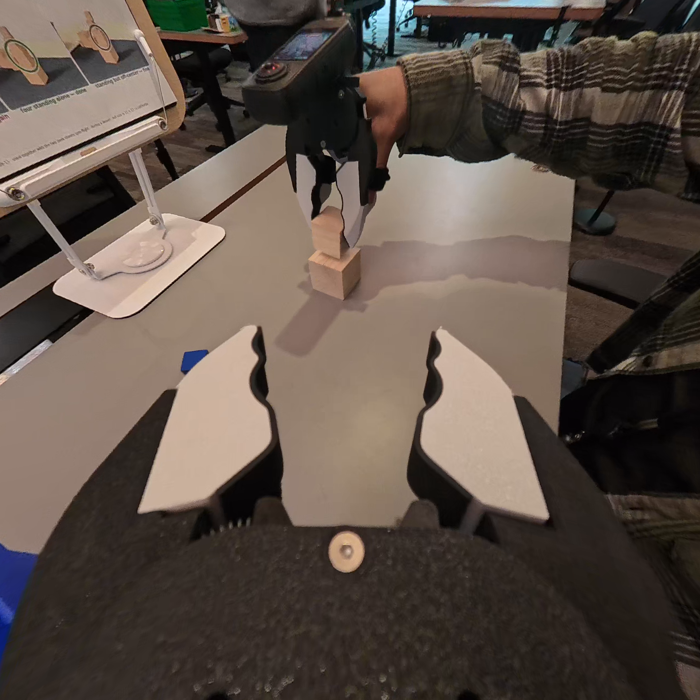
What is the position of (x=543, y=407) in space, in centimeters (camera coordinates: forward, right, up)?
(30.1, 19.8, -5.9)

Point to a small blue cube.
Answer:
(193, 359)

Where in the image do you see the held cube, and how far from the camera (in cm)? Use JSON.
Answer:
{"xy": [329, 234], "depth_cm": 34.0}

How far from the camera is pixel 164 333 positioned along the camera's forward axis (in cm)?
37.8

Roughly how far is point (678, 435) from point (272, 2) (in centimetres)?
193.2

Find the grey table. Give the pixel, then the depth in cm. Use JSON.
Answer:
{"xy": [473, 234], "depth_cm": 47.6}

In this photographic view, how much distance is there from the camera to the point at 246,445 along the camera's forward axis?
0.071 metres

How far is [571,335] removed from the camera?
1244 mm

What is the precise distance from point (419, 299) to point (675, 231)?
2.200 m

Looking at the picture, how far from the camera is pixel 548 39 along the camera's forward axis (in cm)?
139.3

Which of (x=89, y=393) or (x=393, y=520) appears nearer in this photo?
(x=393, y=520)

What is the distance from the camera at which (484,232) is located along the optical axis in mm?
477

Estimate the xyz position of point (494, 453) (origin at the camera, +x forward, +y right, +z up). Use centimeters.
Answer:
(7.1, 3.5, -2.5)

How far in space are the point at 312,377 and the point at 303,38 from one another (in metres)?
0.291

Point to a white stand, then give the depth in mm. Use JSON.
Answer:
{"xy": [140, 261], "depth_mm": 448}

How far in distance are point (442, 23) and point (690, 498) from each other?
199.4 cm

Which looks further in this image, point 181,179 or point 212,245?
point 181,179

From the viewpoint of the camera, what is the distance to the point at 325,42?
0.717 ft

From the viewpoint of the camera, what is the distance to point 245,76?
3.681 m

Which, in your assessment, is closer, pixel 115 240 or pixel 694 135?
pixel 694 135

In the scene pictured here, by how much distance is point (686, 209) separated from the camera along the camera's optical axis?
5.770ft
